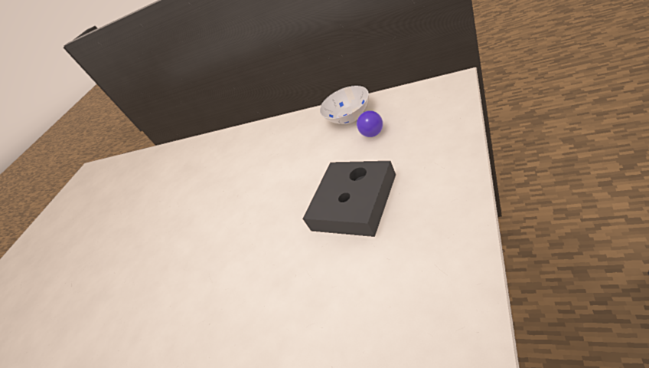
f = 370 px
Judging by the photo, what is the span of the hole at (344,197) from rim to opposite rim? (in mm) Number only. 17
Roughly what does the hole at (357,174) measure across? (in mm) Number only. 26
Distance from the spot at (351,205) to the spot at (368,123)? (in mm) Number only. 162
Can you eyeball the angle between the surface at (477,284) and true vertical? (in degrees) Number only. 90
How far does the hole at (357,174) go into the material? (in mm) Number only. 18
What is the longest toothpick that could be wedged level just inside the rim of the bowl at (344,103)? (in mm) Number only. 90
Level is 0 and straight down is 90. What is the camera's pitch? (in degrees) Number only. 39
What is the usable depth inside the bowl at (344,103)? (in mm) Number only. 28
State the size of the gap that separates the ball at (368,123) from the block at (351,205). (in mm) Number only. 71
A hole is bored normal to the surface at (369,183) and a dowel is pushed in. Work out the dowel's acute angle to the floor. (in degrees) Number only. 90
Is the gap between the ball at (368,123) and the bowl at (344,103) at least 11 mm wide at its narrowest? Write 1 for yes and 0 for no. 1
